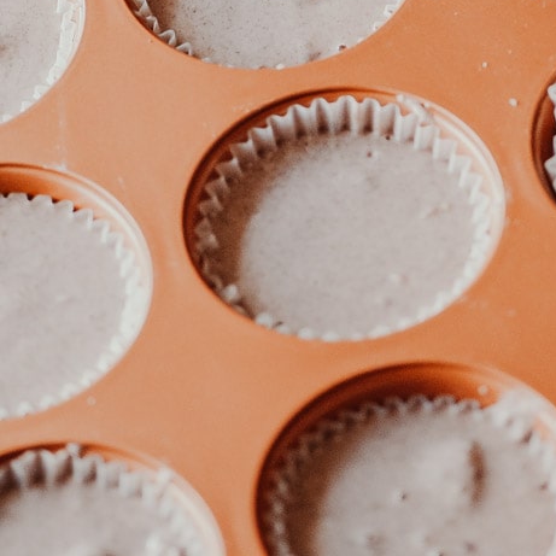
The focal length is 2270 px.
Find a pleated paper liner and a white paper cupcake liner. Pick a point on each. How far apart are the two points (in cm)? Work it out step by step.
Pleated paper liner: at (345, 218), depth ≈ 51.1 cm
White paper cupcake liner: at (345, 124), depth ≈ 52.6 cm
Offset across the image ≈ 2.0 cm
Depth offset = 52.6 - 51.1 = 1.5 cm
Distance = √(offset across the image² + depth offset²) = √(2.0² + 1.5²) = 2.5 cm
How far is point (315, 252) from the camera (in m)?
0.506
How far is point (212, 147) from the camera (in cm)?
51.1
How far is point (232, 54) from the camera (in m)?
0.539
